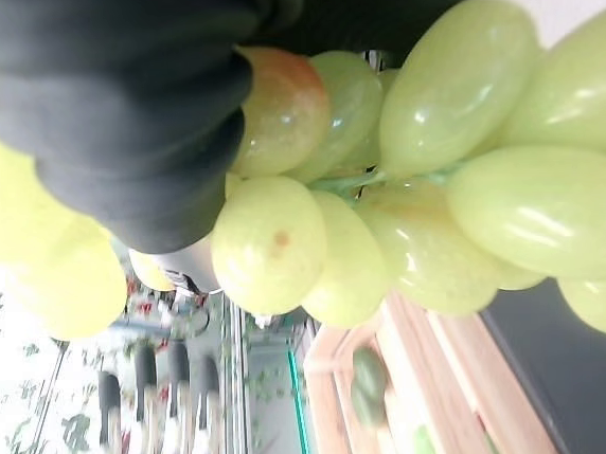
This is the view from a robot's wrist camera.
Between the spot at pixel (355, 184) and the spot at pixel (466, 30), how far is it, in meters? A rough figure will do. 0.04 meters
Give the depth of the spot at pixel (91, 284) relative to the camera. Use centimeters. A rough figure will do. 11 centimeters
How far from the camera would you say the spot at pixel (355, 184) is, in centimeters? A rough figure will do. 10 centimeters
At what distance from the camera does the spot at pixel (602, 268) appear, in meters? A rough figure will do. 0.07 meters
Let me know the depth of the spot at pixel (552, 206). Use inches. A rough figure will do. 3 inches
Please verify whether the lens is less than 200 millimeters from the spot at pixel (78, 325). yes
